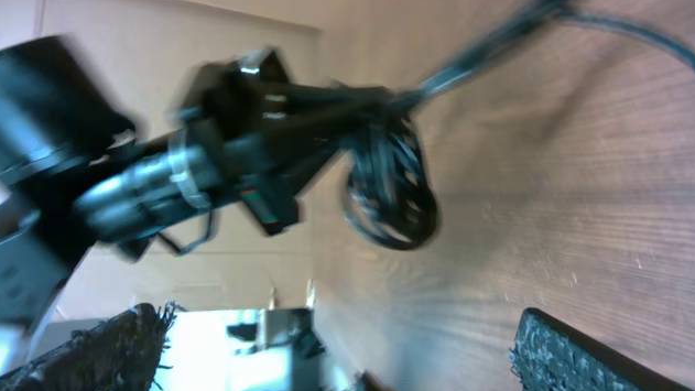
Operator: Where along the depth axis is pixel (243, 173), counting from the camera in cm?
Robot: about 19.5 centimetres
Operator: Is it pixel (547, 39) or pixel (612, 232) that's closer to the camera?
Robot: pixel (612, 232)
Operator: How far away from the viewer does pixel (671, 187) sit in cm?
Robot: about 18.7 centimetres
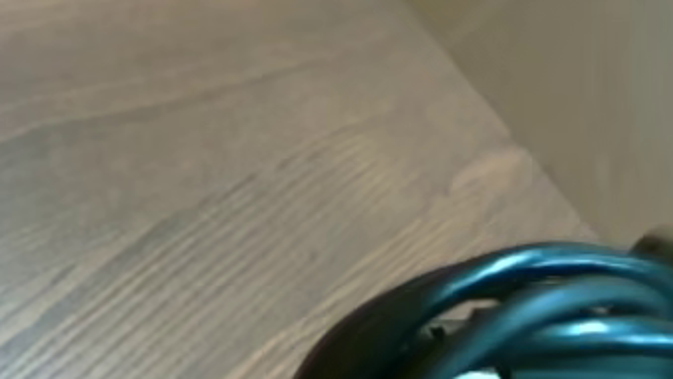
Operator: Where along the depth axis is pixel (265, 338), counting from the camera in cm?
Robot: about 47.3 centimetres
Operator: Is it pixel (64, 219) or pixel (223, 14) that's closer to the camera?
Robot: pixel (64, 219)
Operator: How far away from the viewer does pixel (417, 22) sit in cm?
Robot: about 95.9 centimetres
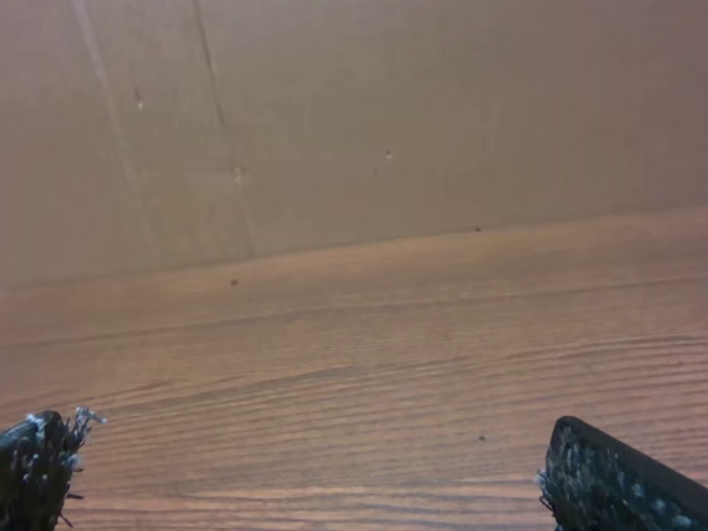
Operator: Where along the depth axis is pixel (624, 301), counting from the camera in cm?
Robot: about 44.0 centimetres
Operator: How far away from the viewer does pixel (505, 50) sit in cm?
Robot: about 53.8 centimetres
